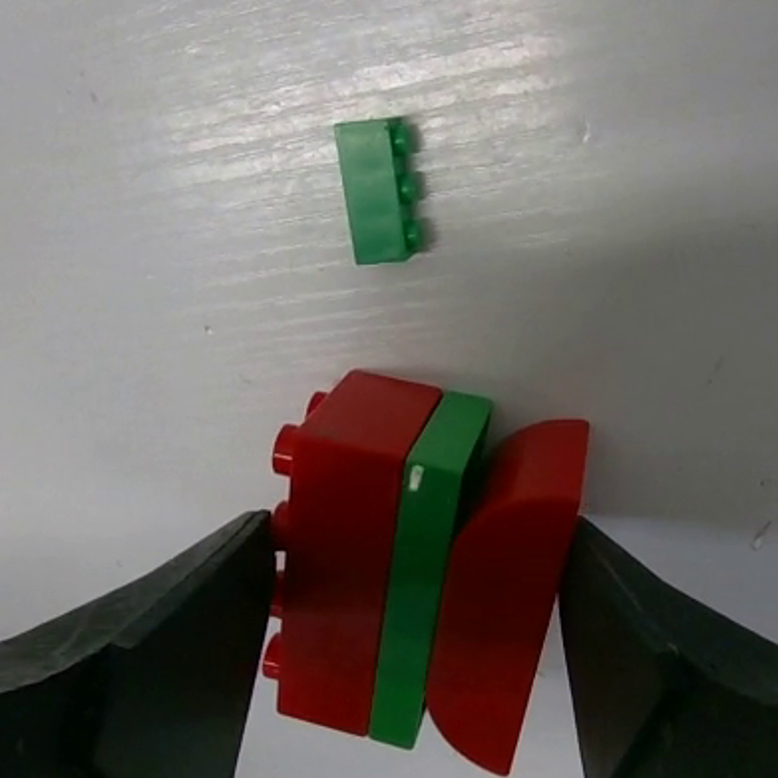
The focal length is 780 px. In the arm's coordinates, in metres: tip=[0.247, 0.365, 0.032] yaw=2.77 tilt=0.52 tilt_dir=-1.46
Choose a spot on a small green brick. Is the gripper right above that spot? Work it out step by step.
Small green brick: at (379, 192)
Going straight down, the gripper lands at: (412, 534)
Gap right in the picture ≈ -0.008 m
Gap up in the picture ≈ 0.061 m
Picture right, in the arm's axes = (cos(yaw), sin(yaw)) = (cos(2.77), sin(2.77)) = (-0.932, 0.363)
Picture up, in the arm's axes = (-sin(yaw), cos(yaw)) = (-0.363, -0.932)
Move = gap right × picture right + gap up × picture up = -0.008 × (-0.932, 0.363) + 0.061 × (-0.363, -0.932) = (-0.015, -0.060) m
Goal = tip + move = (0.247, 0.365) + (-0.015, -0.060) = (0.232, 0.305) m
Length of the move = √((-0.015)² + (-0.060)²) = 0.062 m
Lined up (within 0.02 m)? 0.062 ≥ 0.02, so no
